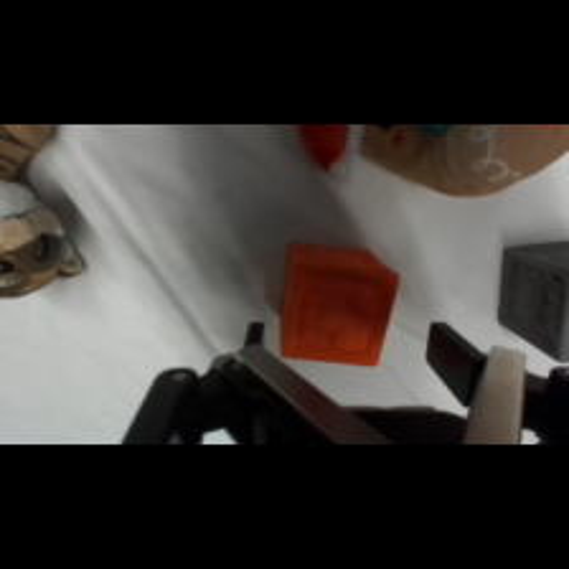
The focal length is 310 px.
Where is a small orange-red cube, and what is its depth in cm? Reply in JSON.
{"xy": [336, 306], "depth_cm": 16.3}
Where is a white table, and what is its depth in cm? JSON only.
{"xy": [153, 318], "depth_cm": 21.7}
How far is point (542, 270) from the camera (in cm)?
17.9
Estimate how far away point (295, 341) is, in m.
0.17
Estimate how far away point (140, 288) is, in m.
0.21
